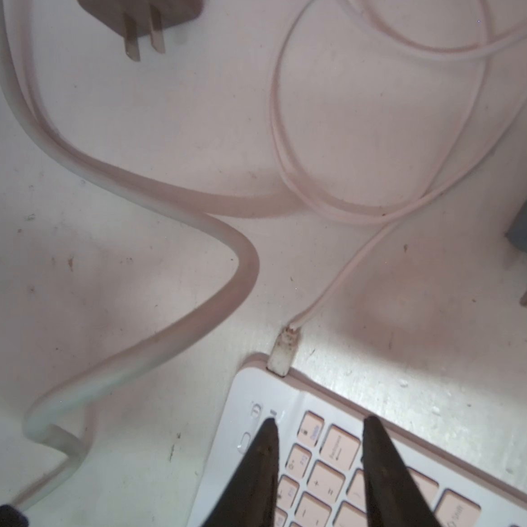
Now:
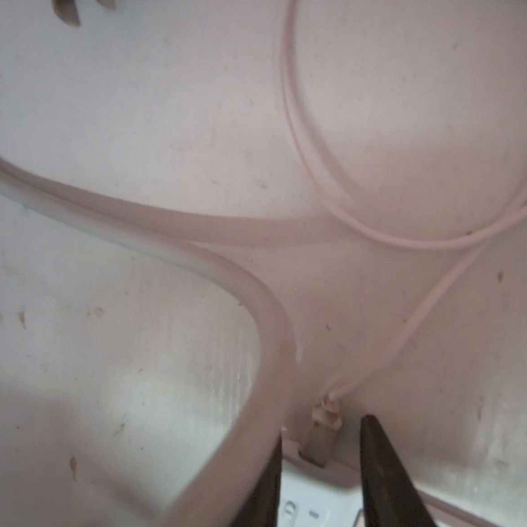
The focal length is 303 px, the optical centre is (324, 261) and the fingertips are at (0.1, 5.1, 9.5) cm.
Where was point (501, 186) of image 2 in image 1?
[407, 186]
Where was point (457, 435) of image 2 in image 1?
[375, 358]
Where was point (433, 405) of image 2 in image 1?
[360, 336]
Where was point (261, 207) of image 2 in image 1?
[251, 191]
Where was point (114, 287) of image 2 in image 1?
[142, 243]
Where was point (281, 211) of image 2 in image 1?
[264, 194]
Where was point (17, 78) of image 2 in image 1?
[89, 91]
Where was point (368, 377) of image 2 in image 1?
[316, 313]
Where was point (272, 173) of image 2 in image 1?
[260, 168]
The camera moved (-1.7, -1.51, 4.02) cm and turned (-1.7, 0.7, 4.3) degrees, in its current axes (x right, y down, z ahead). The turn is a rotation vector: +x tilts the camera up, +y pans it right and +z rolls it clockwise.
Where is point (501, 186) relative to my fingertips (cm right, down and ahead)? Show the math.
Match in image 1: (407, 186)
Lens distortion: small
Corrected for the turn = (407, 186) rotated by (1.7, -0.7, -4.3) degrees = (397, 171)
Shift in x = 397 − 501 = -104 px
Pixels from centre = 397 − 324 = 73 px
Depth = (focal length × move right − pixels from centre × move ahead) / shift = (303 × (-1.7) − 73 × 4.02) / (-104) = (-515.1 − 293.46) / (-104) = -808.56 / (-104) = 7.8 cm
Right of the camera = (x − centre x) × depth / focal length = (501 − 324) × 7.8 / 303 = 4.6 cm
Down from the camera = (y − centre y) × depth / focal length = (186 − 261) × 7.8 / 303 = -1.9 cm
From the fingertips = (right, down, depth) − fingertips = (4.6, -1.9, 7.8) − (0.1, 5.1, 9.5) = (4.5, -7.0, -1.7) cm
Would the fingertips close on that exact spot? no
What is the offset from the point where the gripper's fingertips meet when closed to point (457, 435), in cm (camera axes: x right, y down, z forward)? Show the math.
Match in image 1: (375, 358)
Lens distortion: small
Corrected for the turn = (375, 358) rotated by (1.7, -0.7, -4.3) degrees = (377, 344)
Shift in y = 344 − 435 = -91 px
Pixels from centre = 344 − 261 = 83 px
Depth = (focal length × move down − pixels from centre × move ahead) / shift = (303 × (-1.51) − 83 × 4.02) / (-91) = (-457.53 − 333.66) / (-91) = -791.19 / (-91) = 8.7 cm
Right of the camera ≈ 3.9 cm
Down from the camera ≈ 4.7 cm
From the fingertips = (right, down, depth) − fingertips = (3.9, 4.7, 8.7) − (0.1, 5.1, 9.5) = (3.8, -0.4, -0.8) cm
Would the fingertips close on that exact spot? maybe
